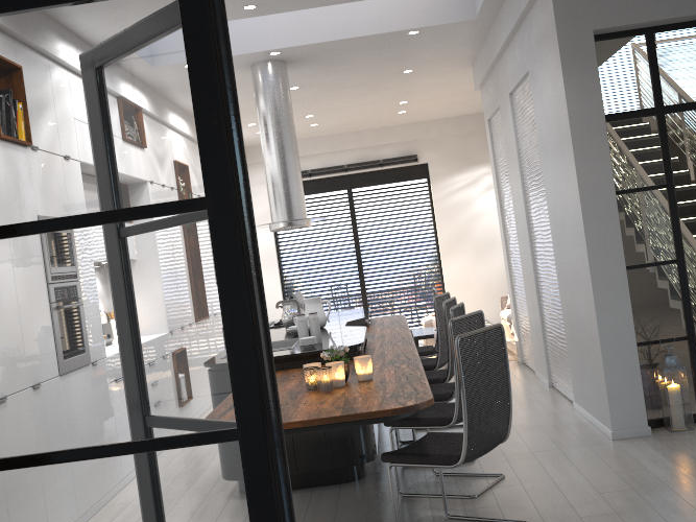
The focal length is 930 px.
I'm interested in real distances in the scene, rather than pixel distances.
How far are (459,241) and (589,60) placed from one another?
845 cm

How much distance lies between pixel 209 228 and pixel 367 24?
6470 mm

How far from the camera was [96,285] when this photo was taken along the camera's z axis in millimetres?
2047

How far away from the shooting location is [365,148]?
14547mm

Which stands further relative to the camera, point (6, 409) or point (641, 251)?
point (641, 251)

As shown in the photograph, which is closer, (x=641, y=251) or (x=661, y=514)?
(x=661, y=514)

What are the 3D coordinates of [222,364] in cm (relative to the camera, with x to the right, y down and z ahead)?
(-28, 23, 204)

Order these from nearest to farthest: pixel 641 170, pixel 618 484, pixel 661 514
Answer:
pixel 661 514 < pixel 618 484 < pixel 641 170

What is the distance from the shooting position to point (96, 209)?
2045mm

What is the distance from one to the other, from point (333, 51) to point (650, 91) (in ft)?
10.8

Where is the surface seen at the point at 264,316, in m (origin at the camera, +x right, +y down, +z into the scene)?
(-0.18, 0.12, 2.03)

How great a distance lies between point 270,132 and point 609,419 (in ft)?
13.6

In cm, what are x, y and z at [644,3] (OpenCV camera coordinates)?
(195, -170, 611)

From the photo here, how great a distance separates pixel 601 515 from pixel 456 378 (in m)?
1.06

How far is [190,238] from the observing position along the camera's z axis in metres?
2.04

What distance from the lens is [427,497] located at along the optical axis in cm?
537

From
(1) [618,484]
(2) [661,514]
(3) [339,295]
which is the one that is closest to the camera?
(2) [661,514]

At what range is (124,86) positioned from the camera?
204 cm

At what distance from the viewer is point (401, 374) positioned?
192 inches

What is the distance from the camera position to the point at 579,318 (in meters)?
6.70

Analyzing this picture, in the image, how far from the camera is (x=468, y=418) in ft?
14.1

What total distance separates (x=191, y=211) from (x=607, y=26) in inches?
189

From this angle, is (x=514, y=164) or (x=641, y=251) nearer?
(x=641, y=251)
